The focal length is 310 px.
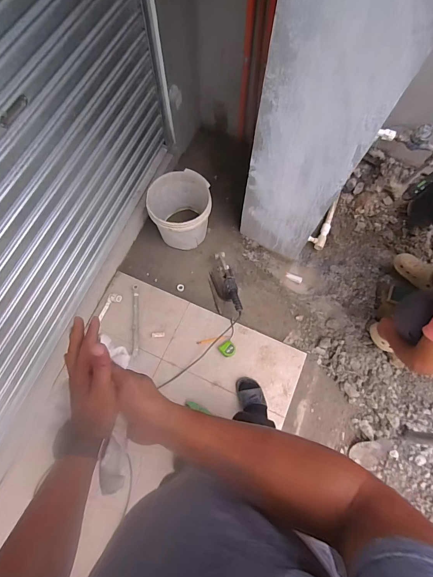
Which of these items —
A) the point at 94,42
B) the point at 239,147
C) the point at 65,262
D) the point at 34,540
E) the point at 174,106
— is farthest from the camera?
the point at 239,147

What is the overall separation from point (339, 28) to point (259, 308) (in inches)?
45.67

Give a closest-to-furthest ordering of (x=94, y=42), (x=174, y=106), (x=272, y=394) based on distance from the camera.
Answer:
(x=94, y=42)
(x=272, y=394)
(x=174, y=106)

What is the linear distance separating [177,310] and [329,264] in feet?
3.028

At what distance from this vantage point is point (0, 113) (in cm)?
79.5

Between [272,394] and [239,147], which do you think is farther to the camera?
[239,147]

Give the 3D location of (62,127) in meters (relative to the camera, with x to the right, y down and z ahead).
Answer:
(-0.519, -0.540, 1.020)

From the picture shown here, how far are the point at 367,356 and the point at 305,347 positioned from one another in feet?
0.950

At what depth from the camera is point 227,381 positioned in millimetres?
1461

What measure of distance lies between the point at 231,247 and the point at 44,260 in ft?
3.169

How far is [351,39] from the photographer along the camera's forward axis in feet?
2.441

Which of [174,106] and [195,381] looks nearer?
[195,381]

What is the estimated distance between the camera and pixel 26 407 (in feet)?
4.703

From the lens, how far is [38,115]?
90.6cm

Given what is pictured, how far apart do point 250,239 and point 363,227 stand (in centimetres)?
66.5

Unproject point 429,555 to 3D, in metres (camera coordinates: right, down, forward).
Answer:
(0.151, 0.190, 0.226)

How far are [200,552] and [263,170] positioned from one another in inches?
47.66

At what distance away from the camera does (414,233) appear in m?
1.798

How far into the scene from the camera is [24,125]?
87.6 centimetres

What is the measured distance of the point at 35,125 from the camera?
91.1 cm

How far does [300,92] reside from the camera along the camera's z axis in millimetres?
899

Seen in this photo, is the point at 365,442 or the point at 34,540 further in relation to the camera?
the point at 365,442

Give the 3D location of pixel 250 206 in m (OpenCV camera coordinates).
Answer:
(0.163, -0.392, 1.494)
